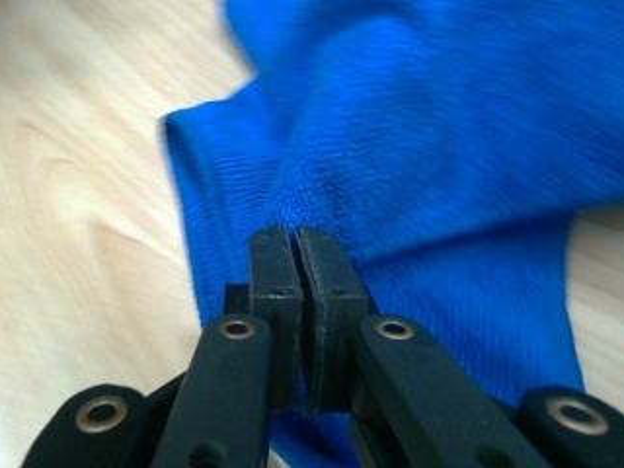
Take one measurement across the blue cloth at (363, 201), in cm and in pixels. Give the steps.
Real size ≈ 12.5 cm
Edges: (182, 201), (613, 201)
Size in the image = 613 - 182 = 431 px
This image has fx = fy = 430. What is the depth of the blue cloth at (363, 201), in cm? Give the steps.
Depth = focal length · real size / size in the image = 430 · 12.5 / 431 = 12.5 cm
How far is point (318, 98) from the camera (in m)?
0.141
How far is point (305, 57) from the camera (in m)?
0.171
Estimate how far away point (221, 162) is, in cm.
14.8
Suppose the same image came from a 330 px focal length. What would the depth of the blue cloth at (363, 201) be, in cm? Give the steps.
Depth = focal length · real size / size in the image = 330 · 12.5 / 431 = 9.6 cm
